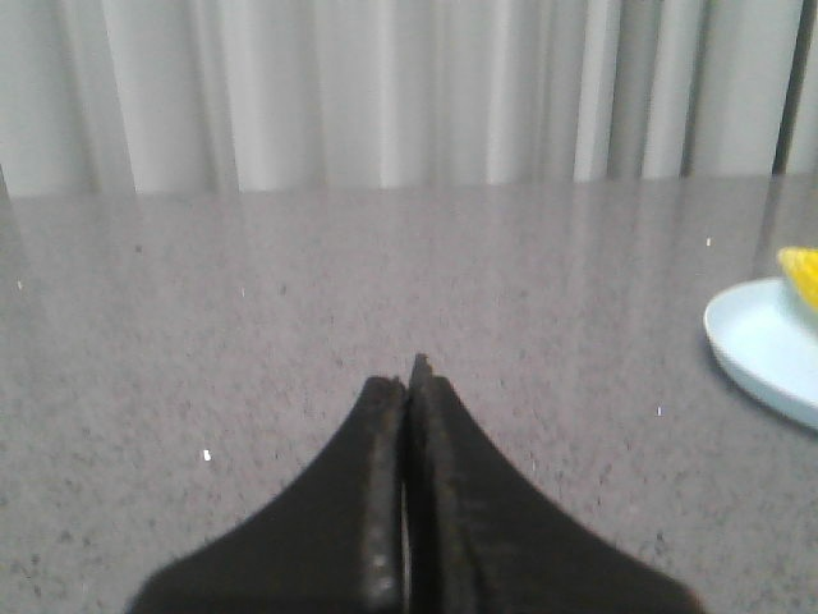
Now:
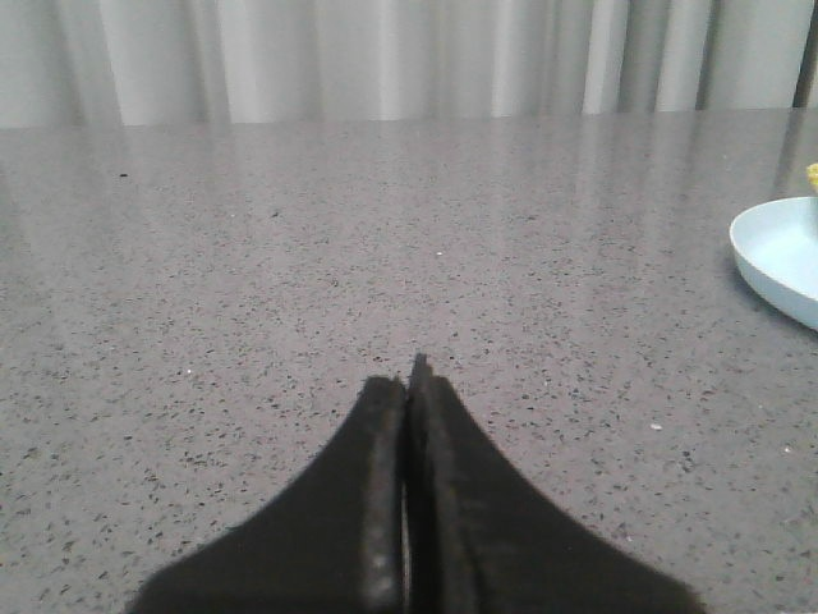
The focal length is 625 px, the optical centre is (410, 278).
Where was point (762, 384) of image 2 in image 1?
[731, 468]
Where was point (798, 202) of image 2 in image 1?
[769, 284]
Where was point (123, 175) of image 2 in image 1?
[136, 245]
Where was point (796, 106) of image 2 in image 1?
[776, 174]
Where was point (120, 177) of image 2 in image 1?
[135, 248]
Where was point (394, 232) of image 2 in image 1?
[394, 308]
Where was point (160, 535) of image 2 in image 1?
out of view
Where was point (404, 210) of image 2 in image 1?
[403, 284]
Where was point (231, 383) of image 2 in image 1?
[244, 466]
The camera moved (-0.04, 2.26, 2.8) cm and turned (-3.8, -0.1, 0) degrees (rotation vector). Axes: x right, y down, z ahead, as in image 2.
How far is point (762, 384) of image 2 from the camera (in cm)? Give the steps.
Same point in image 1: (731, 468)
Lens distortion: small
With the camera's turn undone = (731, 468) rotated by (3.8, 0.1, 0) degrees = (727, 424)
Disparity in y = 424 - 384 = 40 px
Pixels from centre = 424 - 278 = 146 px
Depth = (focal length * move down - pixels from centre * move ahead) / disparity = (625 * 2.26 - 146 * 2.8) / 40 = (1412.5 - 408.8) / 40 = 1003.7 / 40 = 25.1 cm
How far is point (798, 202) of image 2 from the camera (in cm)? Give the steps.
Same point in image 1: (769, 284)
Lens distortion: small
With the camera's turn undone = (769, 284) rotated by (3.8, 0.1, 0) degrees = (771, 242)
Disparity in y = 242 - 202 = 40 px
Pixels from centre = 242 - 278 = -36 px
Depth = (focal length * move down - pixels from centre * move ahead) / disparity = (625 * 2.26 - (-36) * 2.8) / 40 = (1412.5 - (-100.8)) / 40 = 1513.3 / 40 = 37.8 cm
